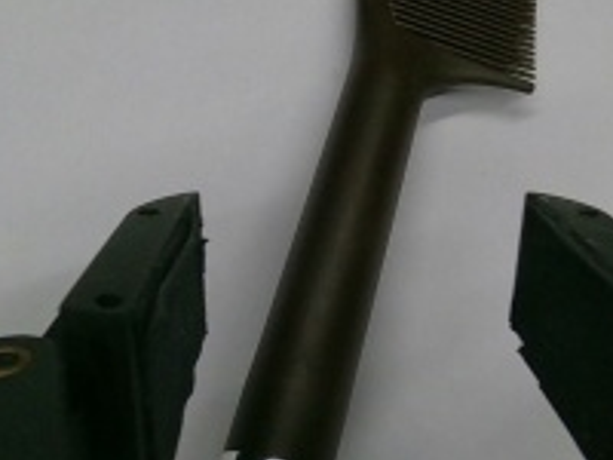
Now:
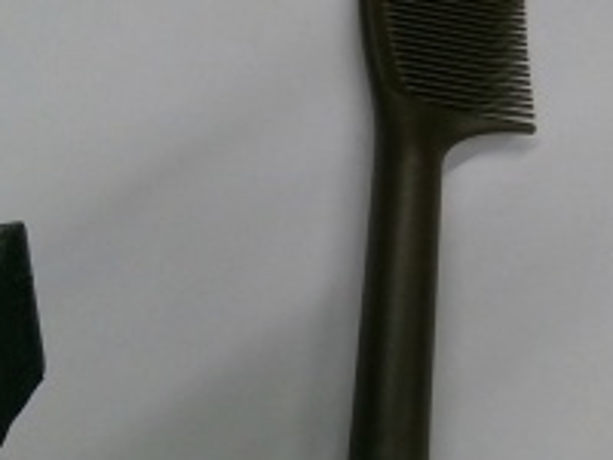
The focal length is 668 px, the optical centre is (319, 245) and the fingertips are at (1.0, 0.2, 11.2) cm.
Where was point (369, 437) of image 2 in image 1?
[276, 363]
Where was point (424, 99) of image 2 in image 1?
[413, 34]
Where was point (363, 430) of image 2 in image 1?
[268, 354]
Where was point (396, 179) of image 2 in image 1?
[368, 95]
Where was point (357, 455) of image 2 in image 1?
[255, 384]
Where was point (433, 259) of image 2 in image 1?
[394, 186]
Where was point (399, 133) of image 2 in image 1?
[379, 53]
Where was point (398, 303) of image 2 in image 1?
[342, 217]
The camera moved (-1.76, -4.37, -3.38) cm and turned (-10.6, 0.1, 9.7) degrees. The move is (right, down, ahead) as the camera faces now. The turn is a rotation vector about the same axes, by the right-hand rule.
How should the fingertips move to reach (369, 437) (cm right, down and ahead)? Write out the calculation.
Same point in image 1: (276, 363)
Lens distortion: small
Corrected for the turn = (276, 363) rotated by (10.6, -0.1, -9.7) degrees = (285, 244)
Shift in y = 244 − 437 = -193 px
Pixels from centre = 244 − 245 = -1 px
Depth = (focal length × move down − pixels from centre × move ahead) ÷ shift = (668 × (-4.37) − (-1) × (-3.38)) ÷ (-193) = (-2919.16 − 3.38) ÷ (-193) = -2922.54 ÷ (-193) = 15.1 cm
Right of the camera = (x − centre x) × depth ÷ focal length = (369 − 319) × 15.1 ÷ 668 = 1.1 cm
Down from the camera = (y − centre y) × depth ÷ focal length = (437 − 245) × 15.1 ÷ 668 = 4.3 cm
Offset = (right, down, depth) − fingertips = (1.1, 4.3, 15.1) − (1.0, 0.2, 11.2) = (0.1, 4.1, 3.9) cm
Between the fingers? no
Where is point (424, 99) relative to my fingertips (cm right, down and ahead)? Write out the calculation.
Same point in image 1: (413, 34)
Lens distortion: small
Corrected for the turn = (413, 34) rotated by (10.6, -0.1, -9.7) degrees = (369, -126)
Shift in y = -126 − 99 = -225 px
Pixels from centre = -126 − 245 = -371 px
Depth = (focal length × move down − pixels from centre × move ahead) ÷ shift = (668 × (-4.37) − (-371) × (-3.38)) ÷ (-225) = (-2919.16 − 1253.98) ÷ (-225) = -4173.14 ÷ (-225) = 18.5 cm
Right of the camera = (x − centre x) × depth ÷ focal length = (424 − 319) × 18.5 ÷ 668 = 2.9 cm
Down from the camera = (y − centre y) × depth ÷ focal length = (99 − 245) × 18.5 ÷ 668 = -4.0 cm
Offset = (right, down, depth) − fingertips = (2.9, -4.0, 18.5) − (1.0, 0.2, 11.2) = (1.9, -4.2, 7.3) cm
Between the fingers? no
